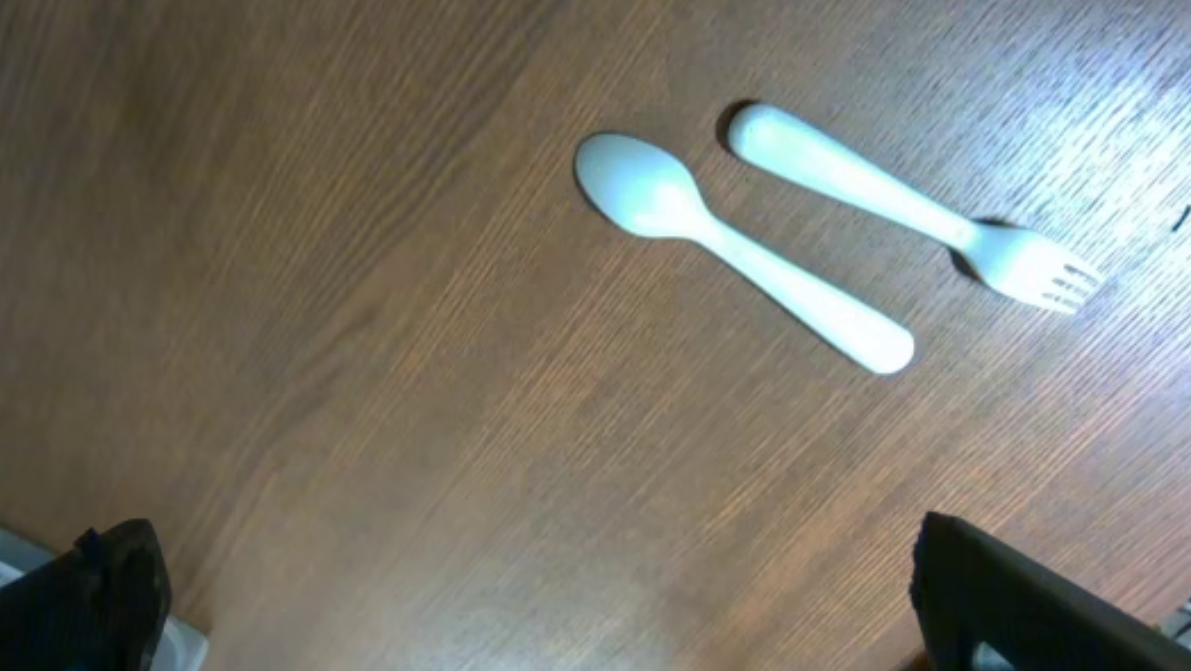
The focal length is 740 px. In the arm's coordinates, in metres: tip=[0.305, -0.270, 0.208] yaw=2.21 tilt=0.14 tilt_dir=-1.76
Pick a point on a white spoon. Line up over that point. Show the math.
White spoon: pixel (642, 189)
Where the gripper would land: (574, 206)
Offset right in the image ≈ 0.026 m
Offset up in the image ≈ 0.010 m
Image right, in the arm's axes = (cos(yaw), sin(yaw)) = (cos(2.21), sin(2.21)) = (-0.597, 0.803)
Image up, in the arm's axes = (-sin(yaw), cos(yaw)) = (-0.803, -0.597)
Move = offset right × image right + offset up × image up = 0.026 × (-0.597, 0.803) + 0.010 × (-0.803, -0.597) = (-0.024, 0.015) m
New position = tip + move = (0.305, -0.270) + (-0.024, 0.015) = (0.281, -0.255) m
Length of the move = √((-0.024)² + 0.015²) = 0.028 m
Lined up before moving (within 0.02 m)? 0.028 ≥ 0.02, so no
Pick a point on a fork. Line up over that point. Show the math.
Fork: pixel (1023, 267)
Where the gripper would land: (574, 206)
Offset right in the image ≈ 0.172 m
Offset up in the image ≈ -0.015 m
Image right, in the arm's axes = (cos(yaw), sin(yaw)) = (cos(2.21), sin(2.21)) = (-0.597, 0.803)
Image up, in the arm's axes = (-sin(yaw), cos(yaw)) = (-0.803, -0.597)
Move = offset right × image right + offset up × image up = 0.172 × (-0.597, 0.803) + (-0.015) × (-0.803, -0.597) = (-0.091, 0.147) m
New position = tip + move = (0.305, -0.270) + (-0.091, 0.147) = (0.214, -0.123) m
Length of the move = √((-0.091)² + 0.147²) = 0.173 m
Lined up before moving (within 0.02 m)? 0.173 ≥ 0.02, so no
